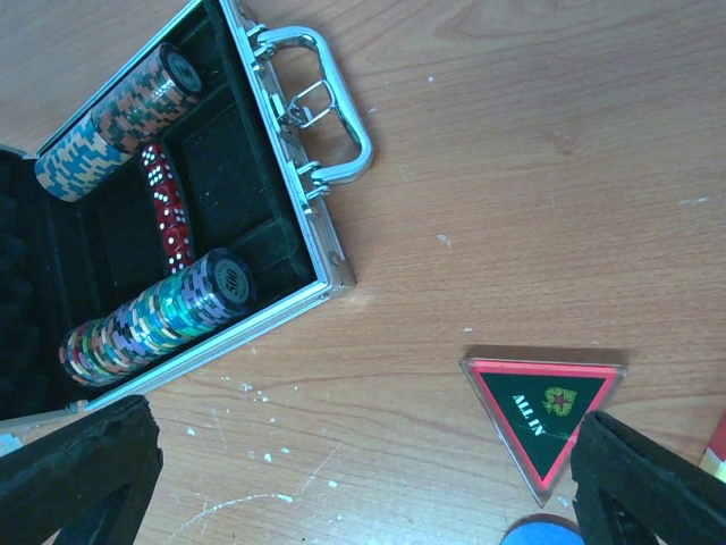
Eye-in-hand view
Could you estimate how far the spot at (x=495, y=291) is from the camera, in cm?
roughly 21.0 cm
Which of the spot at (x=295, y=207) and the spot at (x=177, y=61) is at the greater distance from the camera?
the spot at (x=177, y=61)
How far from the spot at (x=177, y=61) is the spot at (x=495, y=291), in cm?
roughly 23.5 cm
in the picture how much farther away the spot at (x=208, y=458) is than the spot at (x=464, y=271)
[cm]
roughly 6.6 cm
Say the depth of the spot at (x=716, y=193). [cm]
roughly 17.4 cm
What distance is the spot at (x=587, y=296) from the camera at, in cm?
roughly 19.2 cm
